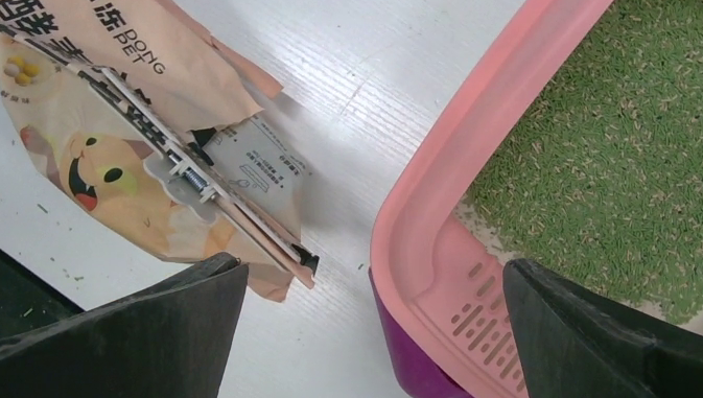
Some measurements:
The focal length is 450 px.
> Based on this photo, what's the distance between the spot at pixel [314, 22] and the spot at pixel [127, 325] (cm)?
About 33.5 cm.
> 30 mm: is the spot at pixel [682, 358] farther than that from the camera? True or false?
True
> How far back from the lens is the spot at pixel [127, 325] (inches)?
Around 3.4 in.
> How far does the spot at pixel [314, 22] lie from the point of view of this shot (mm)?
Maybe 376 mm.
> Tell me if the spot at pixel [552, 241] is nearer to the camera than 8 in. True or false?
False
